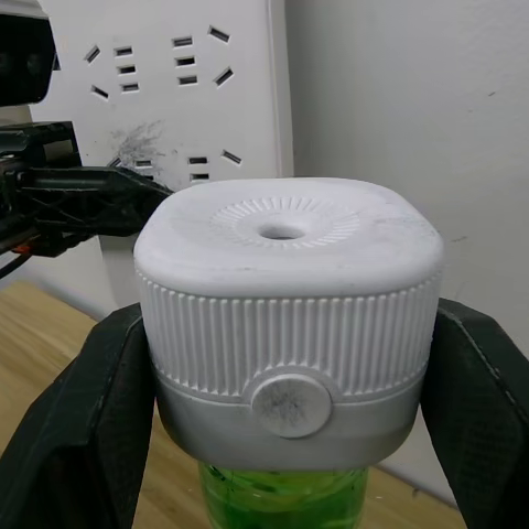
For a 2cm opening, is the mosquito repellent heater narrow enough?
No.
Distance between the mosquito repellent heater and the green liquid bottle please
Roughly 4.1cm.
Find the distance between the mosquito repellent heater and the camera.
Roughly 6.6cm.
